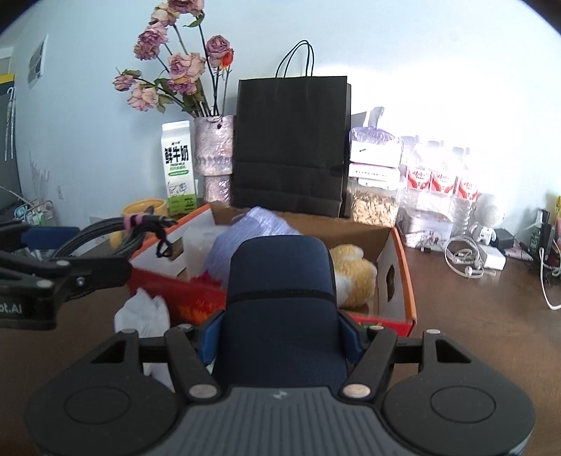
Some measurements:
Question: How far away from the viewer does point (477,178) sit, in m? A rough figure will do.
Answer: Somewhere near 0.46m.

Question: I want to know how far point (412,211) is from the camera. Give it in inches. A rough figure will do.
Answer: Looks like 20in.

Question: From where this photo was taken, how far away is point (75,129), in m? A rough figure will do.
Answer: Depth: 0.89m.

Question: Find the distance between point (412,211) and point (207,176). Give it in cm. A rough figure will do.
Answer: It's about 49cm.

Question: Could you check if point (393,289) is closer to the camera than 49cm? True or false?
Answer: true

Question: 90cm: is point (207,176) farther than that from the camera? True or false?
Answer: false

